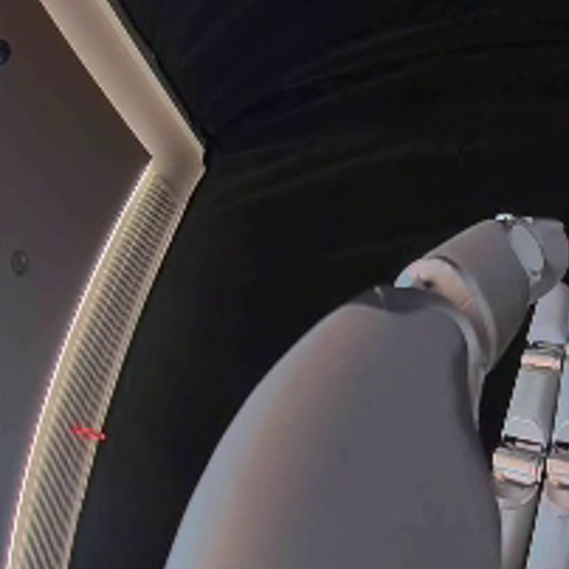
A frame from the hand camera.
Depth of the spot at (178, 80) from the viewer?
About 2001 millimetres

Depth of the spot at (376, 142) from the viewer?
About 1188 millimetres

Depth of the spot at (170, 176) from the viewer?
About 1966 millimetres

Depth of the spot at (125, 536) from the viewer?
About 1320 millimetres

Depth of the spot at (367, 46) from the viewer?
About 1333 millimetres

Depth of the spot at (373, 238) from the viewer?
About 1014 millimetres

